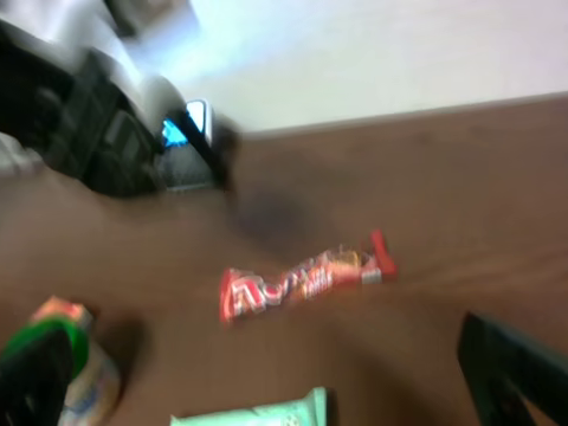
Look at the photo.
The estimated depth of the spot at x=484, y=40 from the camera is 52.3 centimeters.
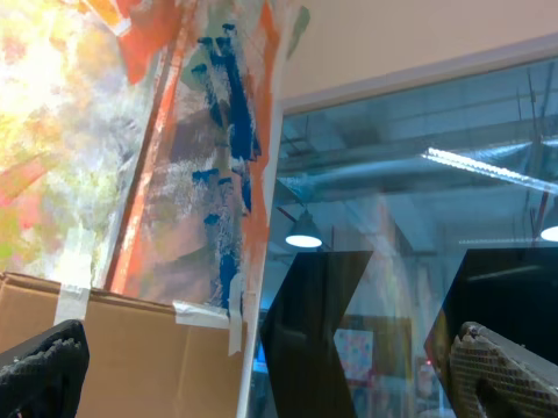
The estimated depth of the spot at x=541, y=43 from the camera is 90.6 centimeters.
